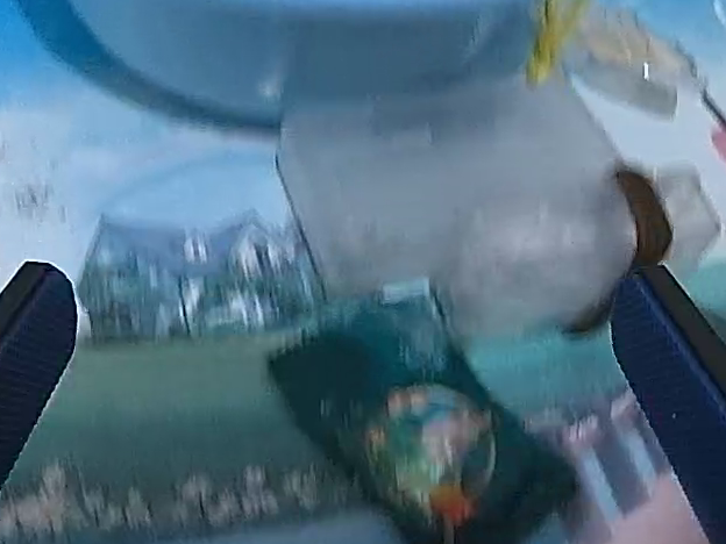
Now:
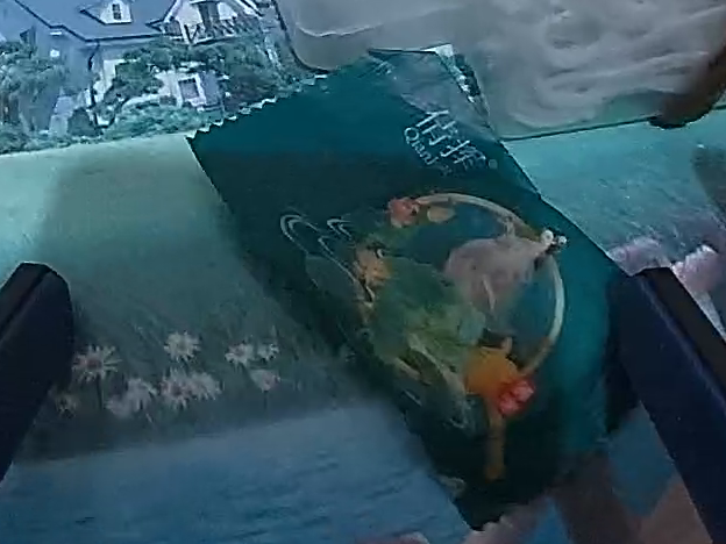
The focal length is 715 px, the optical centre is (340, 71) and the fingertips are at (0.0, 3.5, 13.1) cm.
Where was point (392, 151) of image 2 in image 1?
[390, 362]
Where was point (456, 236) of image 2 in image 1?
[429, 415]
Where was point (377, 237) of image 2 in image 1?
[380, 414]
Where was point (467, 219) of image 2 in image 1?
[436, 404]
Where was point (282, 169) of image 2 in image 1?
[319, 371]
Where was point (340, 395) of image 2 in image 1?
[352, 509]
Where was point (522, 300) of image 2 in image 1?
[469, 455]
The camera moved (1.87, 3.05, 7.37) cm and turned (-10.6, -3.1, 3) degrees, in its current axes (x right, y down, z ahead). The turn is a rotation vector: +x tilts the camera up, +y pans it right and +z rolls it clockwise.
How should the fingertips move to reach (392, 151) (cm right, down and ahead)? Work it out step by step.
Match in image 1: (390, 362)
Lens distortion: too large to triangulate
Estimated depth ~ 13.3 cm
Right of the camera = (x - centre x) * depth / focal length = (392 - 340) * 13.3 / 715 = 1.0 cm
Down from the camera = (y - centre y) * depth / focal length = (151 - 71) * 13.3 / 715 = 1.5 cm
Offset = (right, down, depth) - fingertips = (1.0, 1.5, 13.3) - (0.0, 3.5, 13.1) = (1.0, -2.0, 0.2) cm
If I closed now, would that point be between the fingertips? no
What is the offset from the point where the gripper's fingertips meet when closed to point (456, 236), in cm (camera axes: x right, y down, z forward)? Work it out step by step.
Match in image 1: (429, 415)
Lens distortion: too large to triangulate
Estimated depth ~ 12.0 cm
Right of the camera = (x - centre x) * depth / focal length = (456 - 340) * 12.0 / 715 = 1.9 cm
Down from the camera = (y - centre y) * depth / focal length = (236 - 71) * 12.0 / 715 = 2.8 cm
Offset = (right, down, depth) - fingertips = (1.9, 2.8, 12.0) - (0.0, 3.5, 13.1) = (1.9, -0.7, -1.1) cm
If I closed now, would that point be between the fingertips? maybe
